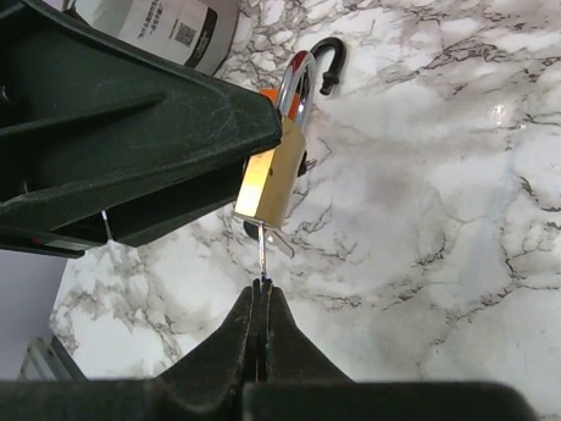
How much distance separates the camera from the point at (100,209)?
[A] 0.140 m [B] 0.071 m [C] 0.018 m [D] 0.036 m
[A]
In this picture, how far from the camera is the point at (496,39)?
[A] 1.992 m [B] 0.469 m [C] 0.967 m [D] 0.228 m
[D]
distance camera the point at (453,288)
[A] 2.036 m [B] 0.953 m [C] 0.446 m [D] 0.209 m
[D]
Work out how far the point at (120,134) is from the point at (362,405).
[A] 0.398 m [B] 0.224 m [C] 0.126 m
[C]
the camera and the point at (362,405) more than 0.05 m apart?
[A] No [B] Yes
[A]
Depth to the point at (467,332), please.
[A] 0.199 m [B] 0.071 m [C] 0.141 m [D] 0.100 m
[A]
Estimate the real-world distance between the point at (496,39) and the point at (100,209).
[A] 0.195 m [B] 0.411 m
[A]
